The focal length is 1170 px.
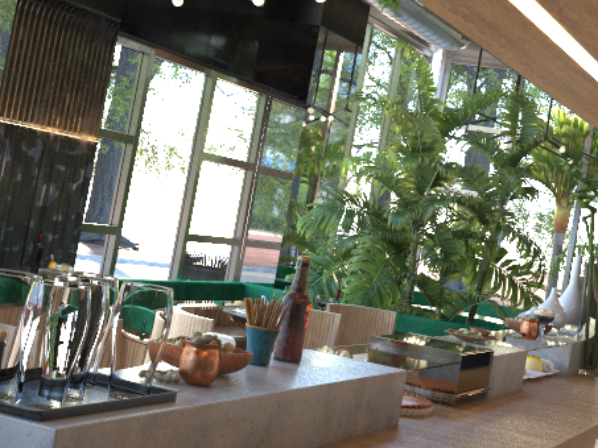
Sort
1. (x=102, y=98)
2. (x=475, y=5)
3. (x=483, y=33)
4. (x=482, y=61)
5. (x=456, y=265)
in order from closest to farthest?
(x=475, y=5)
(x=483, y=33)
(x=102, y=98)
(x=456, y=265)
(x=482, y=61)

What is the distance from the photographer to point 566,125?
1393 cm

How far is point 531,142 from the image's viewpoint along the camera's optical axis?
33.7ft

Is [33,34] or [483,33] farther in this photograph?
[33,34]

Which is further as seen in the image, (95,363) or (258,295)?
(258,295)

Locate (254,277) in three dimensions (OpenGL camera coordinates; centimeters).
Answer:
(-39, -48, -1083)

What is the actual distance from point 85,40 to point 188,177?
7.90ft

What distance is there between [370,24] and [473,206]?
316 cm

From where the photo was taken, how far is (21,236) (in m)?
7.54

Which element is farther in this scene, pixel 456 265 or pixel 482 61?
pixel 482 61

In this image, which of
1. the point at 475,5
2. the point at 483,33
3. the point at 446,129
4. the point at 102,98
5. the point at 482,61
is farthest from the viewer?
the point at 482,61

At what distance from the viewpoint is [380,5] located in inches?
413

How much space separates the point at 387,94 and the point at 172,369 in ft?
36.8

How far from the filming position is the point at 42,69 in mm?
7432

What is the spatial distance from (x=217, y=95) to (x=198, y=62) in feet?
1.77

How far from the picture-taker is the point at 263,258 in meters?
10.8

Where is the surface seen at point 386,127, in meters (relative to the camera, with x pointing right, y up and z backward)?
(1.01, 1.13, -13.56)

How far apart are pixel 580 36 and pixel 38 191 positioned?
5.76 metres

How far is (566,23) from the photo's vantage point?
216cm

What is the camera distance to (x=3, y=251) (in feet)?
24.3

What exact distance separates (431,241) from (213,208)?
2003 mm

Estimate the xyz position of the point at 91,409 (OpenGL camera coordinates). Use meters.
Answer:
(-0.34, -0.31, -2.02)

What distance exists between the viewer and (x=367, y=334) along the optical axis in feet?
21.3
